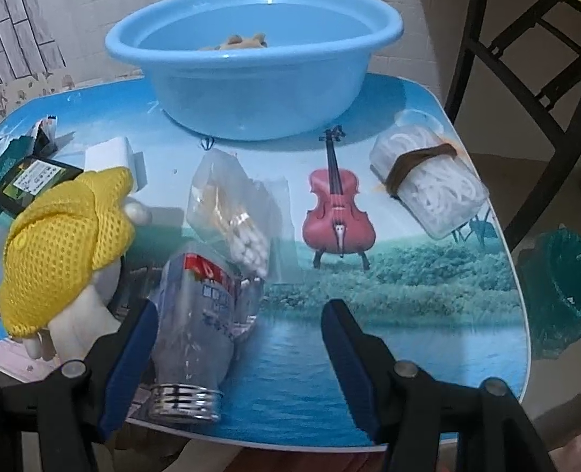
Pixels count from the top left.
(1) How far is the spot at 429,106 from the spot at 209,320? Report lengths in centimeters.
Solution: 29.9 cm
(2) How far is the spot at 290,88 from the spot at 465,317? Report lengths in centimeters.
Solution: 17.8 cm
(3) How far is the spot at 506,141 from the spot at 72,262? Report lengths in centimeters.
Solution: 120.8 cm
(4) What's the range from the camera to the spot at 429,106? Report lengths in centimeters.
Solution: 30.3 cm
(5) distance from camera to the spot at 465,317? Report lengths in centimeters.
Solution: 16.8 cm
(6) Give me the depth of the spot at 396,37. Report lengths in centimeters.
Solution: 18.9 cm
